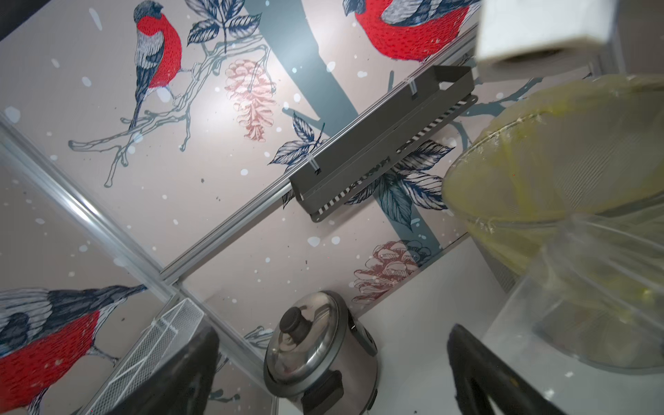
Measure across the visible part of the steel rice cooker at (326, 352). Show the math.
Actual size ≈ 22.6 cm
Opposite edges: (266, 352), (376, 352)
Size in pixels = 376 - 266 = 110 px
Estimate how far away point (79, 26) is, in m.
0.462
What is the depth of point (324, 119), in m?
0.576
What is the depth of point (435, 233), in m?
0.687
